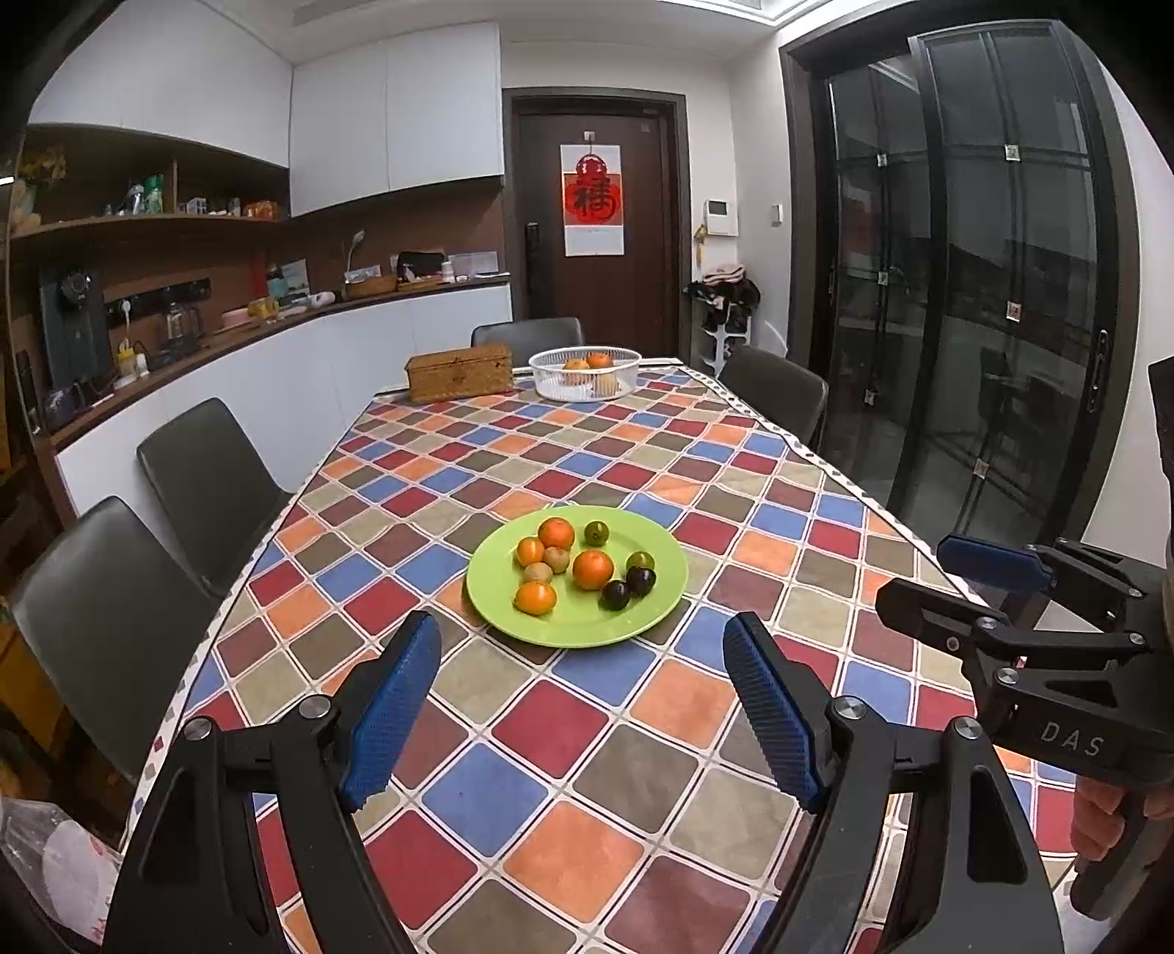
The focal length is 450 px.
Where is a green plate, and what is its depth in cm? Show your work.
Location: (665, 588)
Endpoints: (464, 577), (687, 577)
Size in the image = 687 - 464 = 223 px
Real size ~ 22.0 cm
Distance from the camera = focal length * real size / size in the image = 450 * 22.0 / 223 = 44.4 cm
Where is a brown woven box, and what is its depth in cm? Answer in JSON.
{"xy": [459, 373], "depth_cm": 101.3}
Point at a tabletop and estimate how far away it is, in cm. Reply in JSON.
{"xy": [588, 734], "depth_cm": 30.4}
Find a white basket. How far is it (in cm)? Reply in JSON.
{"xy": [585, 386], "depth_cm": 93.3}
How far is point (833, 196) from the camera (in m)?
1.415
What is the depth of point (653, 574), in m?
0.420
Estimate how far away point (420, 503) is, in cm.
61.2
